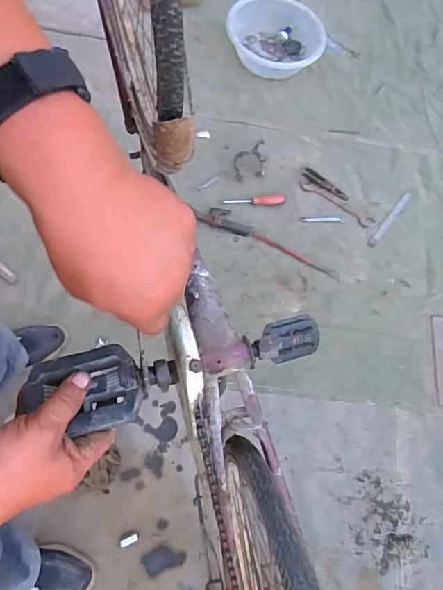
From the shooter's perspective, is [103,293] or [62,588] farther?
[62,588]

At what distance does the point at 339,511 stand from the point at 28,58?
3.655 ft

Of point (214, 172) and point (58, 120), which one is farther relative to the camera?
point (214, 172)

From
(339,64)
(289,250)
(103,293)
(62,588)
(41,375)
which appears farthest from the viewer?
(339,64)

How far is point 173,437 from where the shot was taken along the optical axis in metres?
1.110

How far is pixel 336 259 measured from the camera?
129.6 cm

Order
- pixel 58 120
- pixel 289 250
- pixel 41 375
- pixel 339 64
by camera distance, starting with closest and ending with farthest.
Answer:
pixel 58 120 → pixel 41 375 → pixel 289 250 → pixel 339 64

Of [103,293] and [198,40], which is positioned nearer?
[103,293]

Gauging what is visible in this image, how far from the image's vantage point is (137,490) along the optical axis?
105.4cm

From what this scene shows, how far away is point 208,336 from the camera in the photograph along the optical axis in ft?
1.881

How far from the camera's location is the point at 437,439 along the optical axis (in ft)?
3.672

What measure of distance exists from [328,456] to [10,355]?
79.4 cm

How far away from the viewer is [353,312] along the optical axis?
1245 mm

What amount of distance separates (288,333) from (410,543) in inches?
26.67

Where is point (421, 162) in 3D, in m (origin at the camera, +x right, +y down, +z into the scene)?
(0.637, -0.423, 1.436)

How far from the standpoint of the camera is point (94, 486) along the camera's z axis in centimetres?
100.5

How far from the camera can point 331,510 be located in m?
1.064

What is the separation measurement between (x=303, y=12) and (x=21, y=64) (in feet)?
5.123

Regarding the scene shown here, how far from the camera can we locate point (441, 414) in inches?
45.00

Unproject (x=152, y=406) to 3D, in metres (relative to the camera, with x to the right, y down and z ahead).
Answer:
(-0.174, 0.281, 1.140)

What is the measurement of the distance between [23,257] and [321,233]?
0.838m

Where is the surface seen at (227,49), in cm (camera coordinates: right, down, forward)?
(2.0, -84.9, 156.3)

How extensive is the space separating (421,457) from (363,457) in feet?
0.466
